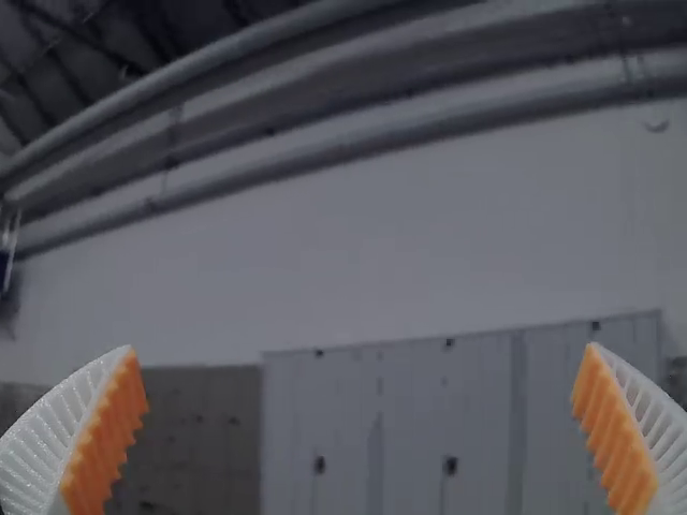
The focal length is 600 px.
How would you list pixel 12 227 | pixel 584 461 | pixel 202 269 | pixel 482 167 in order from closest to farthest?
pixel 584 461, pixel 482 167, pixel 202 269, pixel 12 227

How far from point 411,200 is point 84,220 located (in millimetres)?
3867

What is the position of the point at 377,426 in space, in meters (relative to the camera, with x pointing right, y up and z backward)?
(0.174, -1.059, -3.879)

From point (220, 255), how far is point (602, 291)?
10.188 ft

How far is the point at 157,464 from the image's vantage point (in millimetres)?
4777

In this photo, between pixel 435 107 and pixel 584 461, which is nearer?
pixel 584 461

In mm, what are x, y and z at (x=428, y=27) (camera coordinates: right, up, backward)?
(554, 1727, -3903)

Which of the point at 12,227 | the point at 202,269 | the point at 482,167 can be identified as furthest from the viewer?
the point at 12,227

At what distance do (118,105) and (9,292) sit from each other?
3.294m

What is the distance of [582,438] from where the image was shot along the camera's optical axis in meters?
3.228

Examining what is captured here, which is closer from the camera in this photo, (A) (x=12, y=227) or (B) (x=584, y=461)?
(B) (x=584, y=461)

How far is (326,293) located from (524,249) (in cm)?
148.3

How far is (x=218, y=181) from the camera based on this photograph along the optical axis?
505.0 centimetres

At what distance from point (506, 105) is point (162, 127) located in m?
3.121

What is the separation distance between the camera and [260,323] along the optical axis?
459.1 cm

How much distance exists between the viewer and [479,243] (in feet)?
12.817

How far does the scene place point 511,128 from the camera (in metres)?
3.959

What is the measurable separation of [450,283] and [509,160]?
0.950 metres

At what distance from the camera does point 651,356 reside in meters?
3.113

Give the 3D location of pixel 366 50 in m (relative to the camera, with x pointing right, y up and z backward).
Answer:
(0.112, 1.610, -4.137)

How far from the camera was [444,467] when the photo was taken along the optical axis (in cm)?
360.3

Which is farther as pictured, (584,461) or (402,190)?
(402,190)

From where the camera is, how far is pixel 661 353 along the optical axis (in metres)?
3.083
